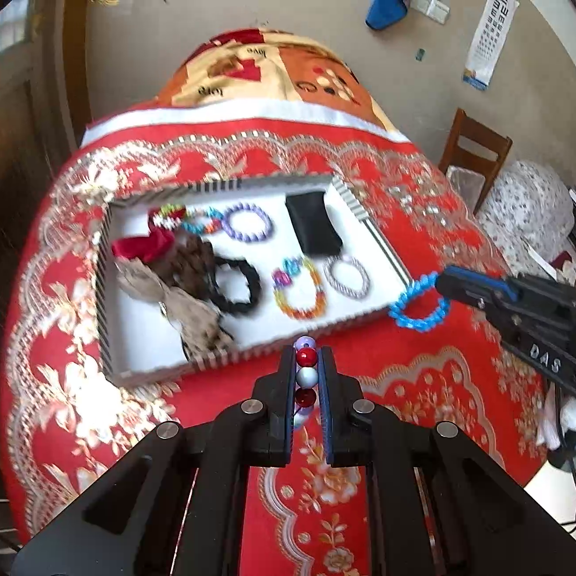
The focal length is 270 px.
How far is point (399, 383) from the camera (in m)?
0.269
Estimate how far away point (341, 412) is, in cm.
7.9
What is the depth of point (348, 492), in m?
0.196
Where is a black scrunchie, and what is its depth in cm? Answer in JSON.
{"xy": [237, 284], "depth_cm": 28.7}
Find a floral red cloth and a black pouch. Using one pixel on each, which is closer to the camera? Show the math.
Floral red cloth: at (419, 399), depth ~ 26.4 cm
Black pouch: at (313, 222), depth ~ 32.6 cm
Depths: 26.4 < 32.6
Closer: floral red cloth
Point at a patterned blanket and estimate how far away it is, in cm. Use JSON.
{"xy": [264, 67], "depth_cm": 45.9}
